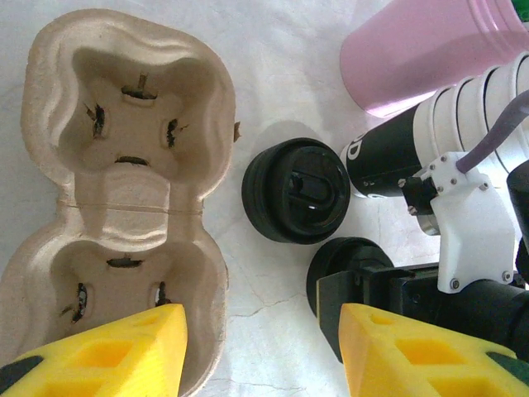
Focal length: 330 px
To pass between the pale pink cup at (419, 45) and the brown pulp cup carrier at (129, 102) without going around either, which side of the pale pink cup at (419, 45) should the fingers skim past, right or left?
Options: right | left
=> left
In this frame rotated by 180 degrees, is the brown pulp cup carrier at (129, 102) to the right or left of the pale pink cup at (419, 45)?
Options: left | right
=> right
